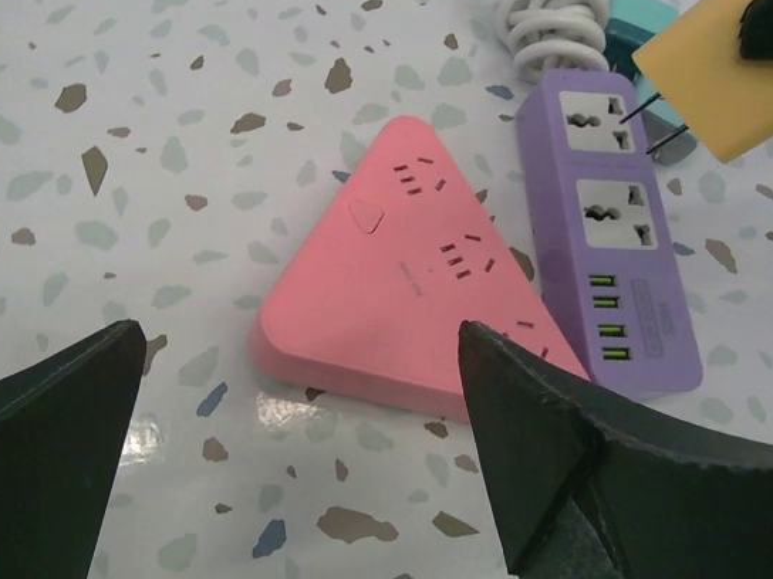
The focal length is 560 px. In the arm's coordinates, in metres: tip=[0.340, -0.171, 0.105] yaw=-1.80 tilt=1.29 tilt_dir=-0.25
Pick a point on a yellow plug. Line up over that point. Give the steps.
Yellow plug: pixel (723, 92)
Spot straight below the gripper: (294, 380)
Offset right in the image ≈ 0.112 m
Offset up in the image ≈ 0.057 m
Image right, in the arm's axes = (cos(yaw), sin(yaw)) = (cos(-1.80), sin(-1.80)) = (-0.227, -0.974)
Image up, in the arm's axes = (-sin(yaw), cos(yaw)) = (0.974, -0.227)
Move = offset right × image right + offset up × image up = 0.112 × (-0.227, -0.974) + 0.057 × (0.974, -0.227) = (0.030, -0.122) m
Goal = tip + move = (0.340, -0.171) + (0.030, -0.122) = (0.370, -0.293) m
Distance to move = √(0.030² + (-0.122)²) = 0.126 m
Lined up already (within 0.02 m)? 0.126 ≥ 0.02, so no
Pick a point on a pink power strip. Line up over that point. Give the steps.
Pink power strip: pixel (404, 260)
Spot straight below the gripper: (294, 380)
Offset right in the image ≈ 0.043 m
Offset up in the image ≈ 0.048 m
Image right, in the arm's axes = (cos(yaw), sin(yaw)) = (cos(-1.80), sin(-1.80)) = (-0.227, -0.974)
Image up, in the arm's axes = (-sin(yaw), cos(yaw)) = (0.974, -0.227)
Move = offset right × image right + offset up × image up = 0.043 × (-0.227, -0.974) + 0.048 × (0.974, -0.227) = (0.037, -0.053) m
Goal = tip + move = (0.340, -0.171) + (0.037, -0.053) = (0.377, -0.224) m
Distance to move = √(0.037² + (-0.053)²) = 0.065 m
Lined up already (within 0.02 m)? 0.065 ≥ 0.02, so no
